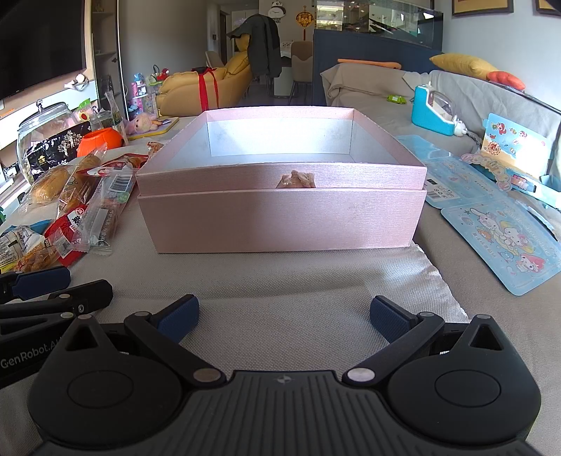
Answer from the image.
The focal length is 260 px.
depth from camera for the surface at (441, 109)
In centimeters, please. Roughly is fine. 76
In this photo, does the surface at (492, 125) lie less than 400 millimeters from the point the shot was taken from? no
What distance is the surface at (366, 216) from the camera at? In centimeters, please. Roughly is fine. 17
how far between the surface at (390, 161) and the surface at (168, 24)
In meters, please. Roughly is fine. 4.35
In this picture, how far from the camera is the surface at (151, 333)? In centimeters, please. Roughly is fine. 7
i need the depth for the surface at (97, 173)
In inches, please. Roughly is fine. 10
